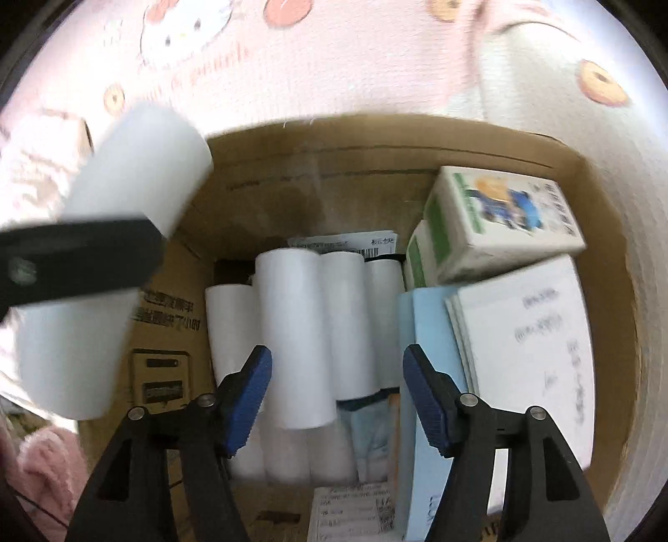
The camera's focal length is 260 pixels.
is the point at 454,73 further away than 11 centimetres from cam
yes
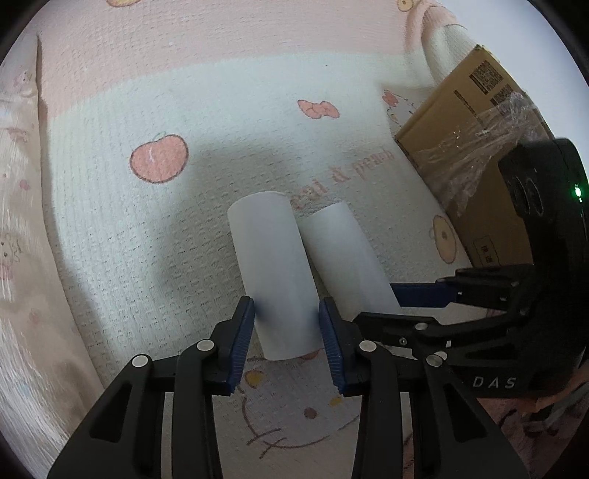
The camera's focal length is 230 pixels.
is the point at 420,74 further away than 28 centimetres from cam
yes
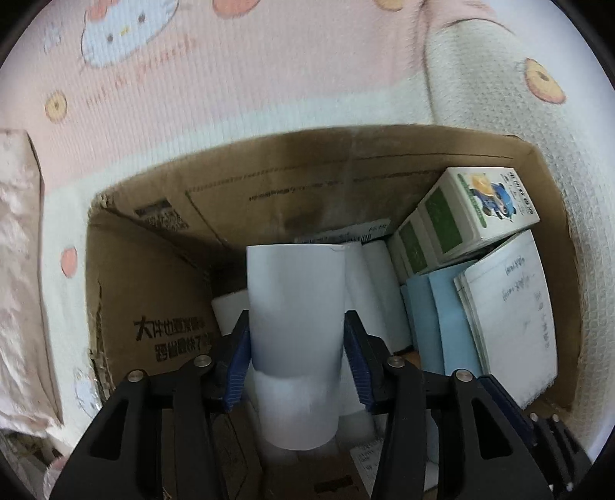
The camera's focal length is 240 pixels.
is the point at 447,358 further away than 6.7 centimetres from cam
yes
